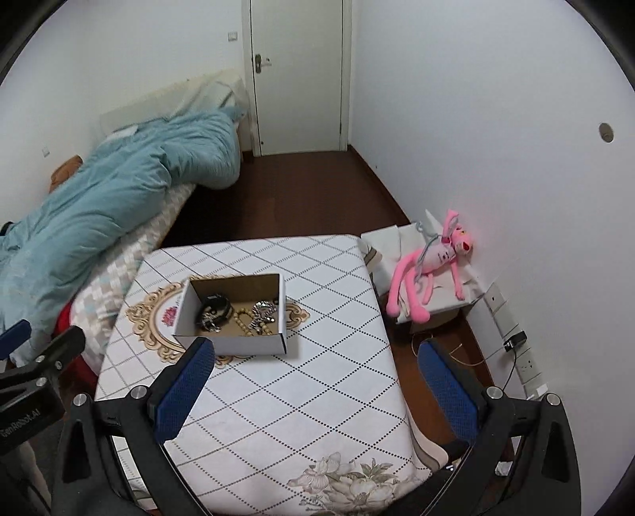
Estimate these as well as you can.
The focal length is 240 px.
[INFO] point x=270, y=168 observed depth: 197.8 cm
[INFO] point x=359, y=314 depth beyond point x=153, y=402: 38.2 cm
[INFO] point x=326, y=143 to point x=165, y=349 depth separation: 181.5 cm
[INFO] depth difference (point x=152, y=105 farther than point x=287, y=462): 120.3 cm
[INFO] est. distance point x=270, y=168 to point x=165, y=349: 190.9 cm
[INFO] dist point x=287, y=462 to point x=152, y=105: 256.5 cm
